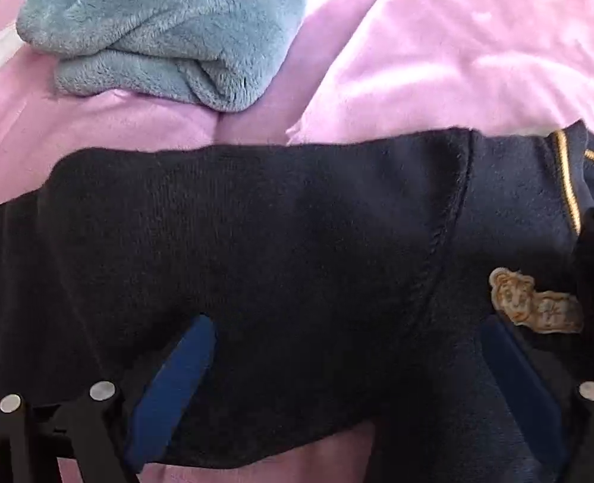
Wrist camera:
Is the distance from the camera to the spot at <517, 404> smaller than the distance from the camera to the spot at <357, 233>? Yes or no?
yes
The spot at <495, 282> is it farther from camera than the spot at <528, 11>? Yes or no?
no
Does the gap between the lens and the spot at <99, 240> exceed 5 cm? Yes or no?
yes
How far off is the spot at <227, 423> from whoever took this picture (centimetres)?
12.6 cm
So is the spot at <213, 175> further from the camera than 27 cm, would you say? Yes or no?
no
